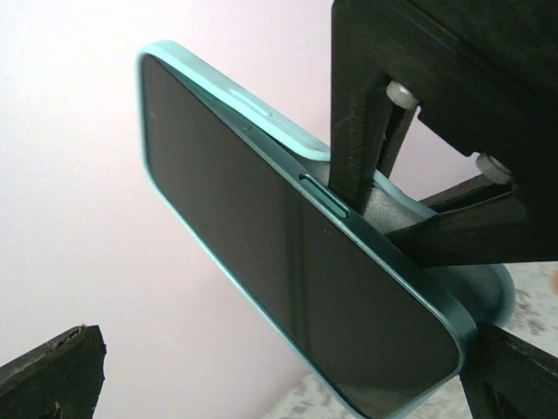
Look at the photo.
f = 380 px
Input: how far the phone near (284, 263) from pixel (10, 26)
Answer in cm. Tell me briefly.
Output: The real-world distance between the phone near (284, 263) and pixel (10, 26) is approximately 39.0 centimeters.
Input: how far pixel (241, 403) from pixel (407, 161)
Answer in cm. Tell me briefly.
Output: The real-world distance between pixel (241, 403) and pixel (407, 161) is approximately 39.9 centimeters.
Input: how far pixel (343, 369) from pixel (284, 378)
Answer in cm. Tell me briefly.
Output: The real-world distance between pixel (343, 369) and pixel (284, 378) is approximately 44.0 centimeters.
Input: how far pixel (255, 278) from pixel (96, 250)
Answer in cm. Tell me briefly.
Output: The real-world distance between pixel (255, 278) and pixel (96, 250) is approximately 33.6 centimeters.
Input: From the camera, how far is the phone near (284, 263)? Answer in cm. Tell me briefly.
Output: The distance between the lens and the phone near (284, 263) is 12.5 centimeters.
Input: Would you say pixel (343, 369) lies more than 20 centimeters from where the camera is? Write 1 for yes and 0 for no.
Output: 0
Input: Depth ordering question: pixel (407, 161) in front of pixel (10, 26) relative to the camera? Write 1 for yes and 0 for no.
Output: 0
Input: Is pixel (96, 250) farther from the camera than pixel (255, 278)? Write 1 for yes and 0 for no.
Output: 1
